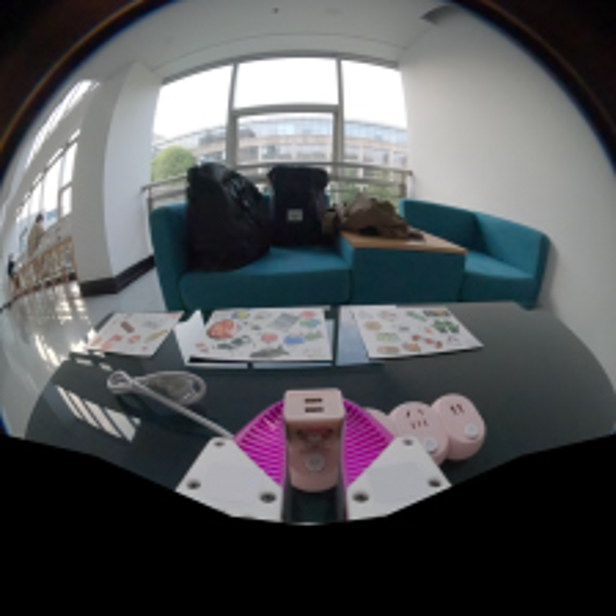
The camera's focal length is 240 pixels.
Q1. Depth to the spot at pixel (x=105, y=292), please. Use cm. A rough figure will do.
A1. That's 190 centimeters.

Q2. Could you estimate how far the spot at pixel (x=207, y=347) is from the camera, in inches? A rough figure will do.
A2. That's 14 inches.

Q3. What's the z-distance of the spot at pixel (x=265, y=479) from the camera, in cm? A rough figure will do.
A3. The spot at pixel (x=265, y=479) sits about 7 centimeters away.

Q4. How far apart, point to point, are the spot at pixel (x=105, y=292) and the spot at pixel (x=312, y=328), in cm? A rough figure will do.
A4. Straight line: 269 centimeters.

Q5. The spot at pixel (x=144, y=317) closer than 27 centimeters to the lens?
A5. no

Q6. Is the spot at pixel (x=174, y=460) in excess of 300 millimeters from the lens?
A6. no

